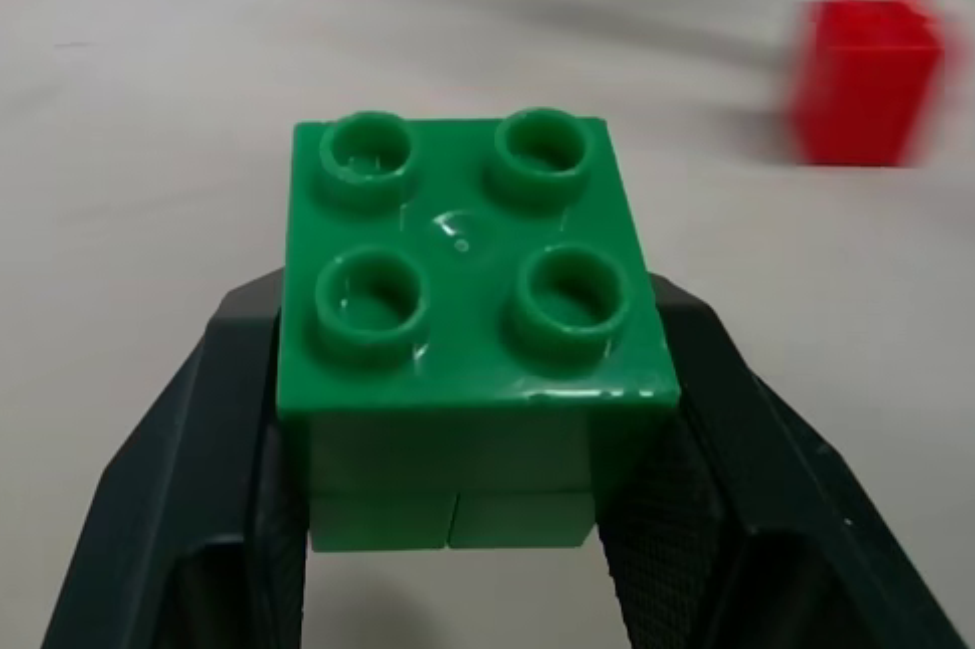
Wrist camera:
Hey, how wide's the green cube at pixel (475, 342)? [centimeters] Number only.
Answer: 3.3
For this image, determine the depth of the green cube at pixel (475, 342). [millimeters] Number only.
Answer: 67
